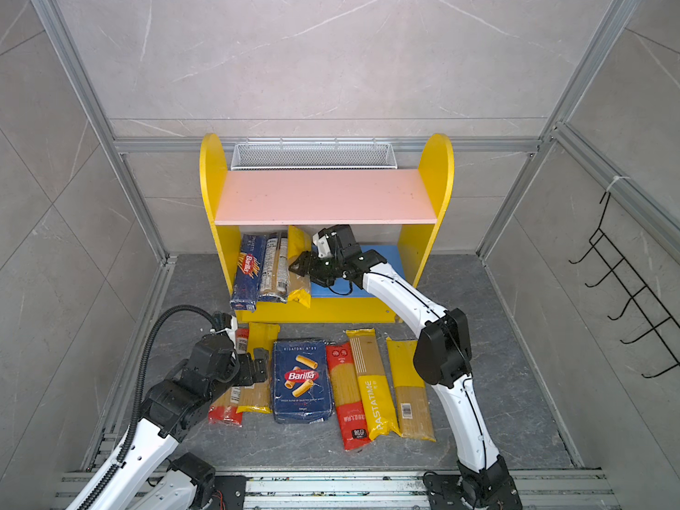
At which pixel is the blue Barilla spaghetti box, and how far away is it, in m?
(246, 282), 0.914 m
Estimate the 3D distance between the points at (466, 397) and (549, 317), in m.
0.544
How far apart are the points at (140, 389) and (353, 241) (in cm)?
51.8
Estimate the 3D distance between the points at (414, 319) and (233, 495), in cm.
55.6
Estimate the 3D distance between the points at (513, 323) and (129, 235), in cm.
126.5
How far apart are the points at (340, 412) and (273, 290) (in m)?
0.357
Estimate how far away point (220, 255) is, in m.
0.810
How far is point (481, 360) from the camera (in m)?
0.968
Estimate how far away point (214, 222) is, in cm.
73.4
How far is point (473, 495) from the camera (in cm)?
66.0
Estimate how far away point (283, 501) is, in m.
0.744
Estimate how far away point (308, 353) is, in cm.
91.1
